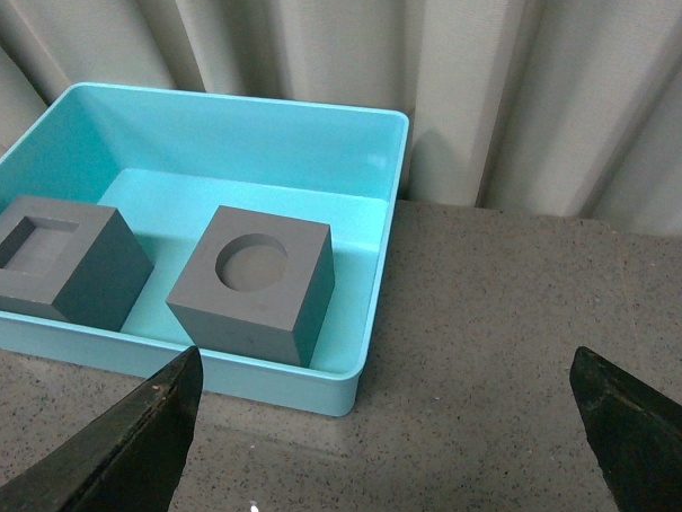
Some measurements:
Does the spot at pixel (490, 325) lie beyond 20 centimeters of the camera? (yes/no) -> yes
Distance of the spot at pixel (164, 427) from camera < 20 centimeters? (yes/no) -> yes
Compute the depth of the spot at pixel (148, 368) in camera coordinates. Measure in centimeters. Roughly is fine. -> 31 centimeters
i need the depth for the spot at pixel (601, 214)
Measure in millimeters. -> 457 millimeters
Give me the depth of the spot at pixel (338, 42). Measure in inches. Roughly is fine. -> 14 inches
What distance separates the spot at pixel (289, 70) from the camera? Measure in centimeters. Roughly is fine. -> 39 centimeters
